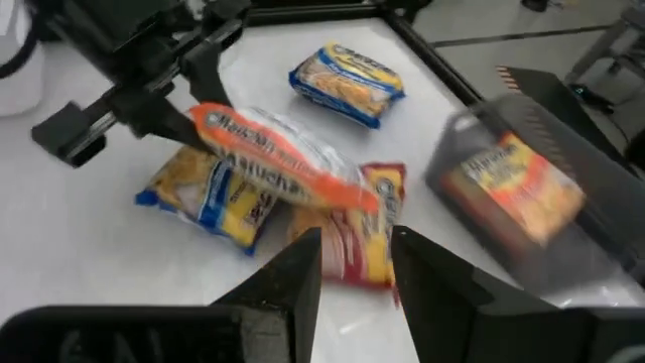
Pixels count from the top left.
If a depth cutoff kept only the closer of the blue-and-yellow packet at column 339, row 79 and the orange-red Maruchan packet at column 280, row 157, would the blue-and-yellow packet at column 339, row 79 be kept?
no
In a depth image where larger numbers mean farther from the camera, which would have the smaller value, the blue-and-yellow packet at column 339, row 79 or the orange-red Maruchan packet at column 280, row 157?
the orange-red Maruchan packet
